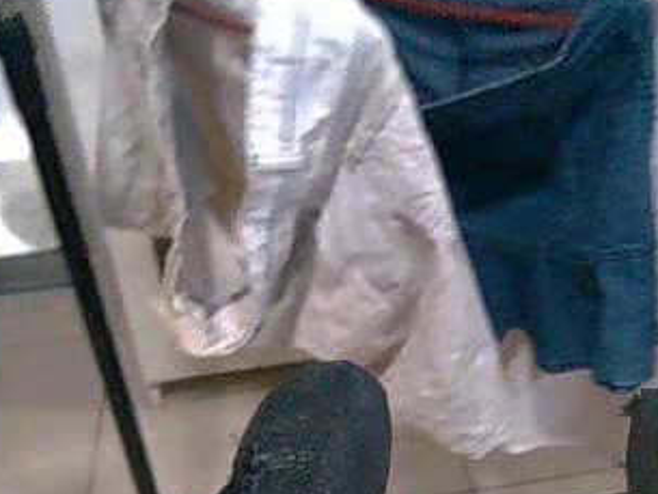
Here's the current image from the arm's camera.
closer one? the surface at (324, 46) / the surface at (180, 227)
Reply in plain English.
The surface at (324, 46) is closer.
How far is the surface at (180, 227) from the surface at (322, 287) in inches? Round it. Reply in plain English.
My estimate is 5 in.
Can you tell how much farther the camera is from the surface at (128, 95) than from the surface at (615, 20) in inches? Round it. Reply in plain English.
The surface at (128, 95) sits 6 in further back.
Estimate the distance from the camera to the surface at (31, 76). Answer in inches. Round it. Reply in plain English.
27 in or so.
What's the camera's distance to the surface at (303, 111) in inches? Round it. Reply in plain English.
25 in from the camera.
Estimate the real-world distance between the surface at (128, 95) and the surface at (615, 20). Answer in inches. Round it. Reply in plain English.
Roughly 16 in in a straight line.
